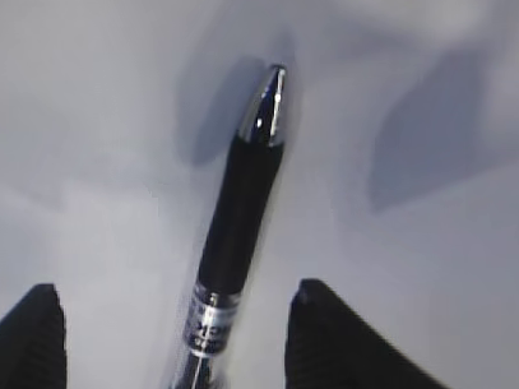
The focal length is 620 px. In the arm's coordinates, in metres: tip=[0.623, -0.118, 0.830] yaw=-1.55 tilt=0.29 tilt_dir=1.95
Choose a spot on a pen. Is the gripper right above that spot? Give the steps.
Pen: at (228, 283)
Going straight down, the gripper lands at: (206, 205)
Gap right in the image: about 0.008 m
Gap up in the image: about -0.013 m
Image right, in the arm's axes = (cos(yaw), sin(yaw)) = (cos(-1.55), sin(-1.55)) = (0.021, -1.000)
Image up, in the arm's axes = (-sin(yaw), cos(yaw)) = (1.000, 0.021)
Move = gap right * image right + gap up * image up = 0.008 * (0.021, -1.000) + (-0.013) * (1.000, 0.021) = (-0.013, -0.008) m
Goal = tip + move = (0.623, -0.118) + (-0.013, -0.008) = (0.610, -0.126) m
Distance to move = sqrt((-0.013)^2 + (-0.008)^2) = 0.015 m
Lined up (within 0.02 m)? 0.015 < 0.02, so yes
